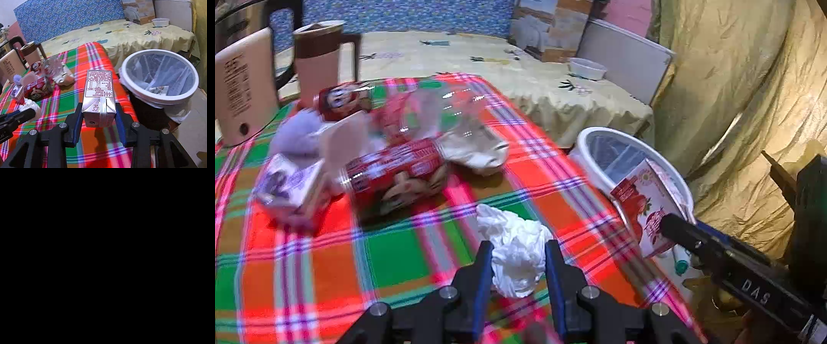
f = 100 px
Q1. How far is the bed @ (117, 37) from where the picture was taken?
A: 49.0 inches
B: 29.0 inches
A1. B

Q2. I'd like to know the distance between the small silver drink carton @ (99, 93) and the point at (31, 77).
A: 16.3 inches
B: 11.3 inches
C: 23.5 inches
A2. B

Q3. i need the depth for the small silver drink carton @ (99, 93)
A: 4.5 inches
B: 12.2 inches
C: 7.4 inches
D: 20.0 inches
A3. A

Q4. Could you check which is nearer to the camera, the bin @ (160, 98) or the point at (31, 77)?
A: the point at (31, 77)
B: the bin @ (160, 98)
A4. B

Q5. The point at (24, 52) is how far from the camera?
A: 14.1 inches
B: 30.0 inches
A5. A

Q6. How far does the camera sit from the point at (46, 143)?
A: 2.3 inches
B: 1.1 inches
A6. A

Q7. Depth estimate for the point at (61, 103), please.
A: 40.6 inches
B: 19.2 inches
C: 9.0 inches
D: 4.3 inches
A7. C

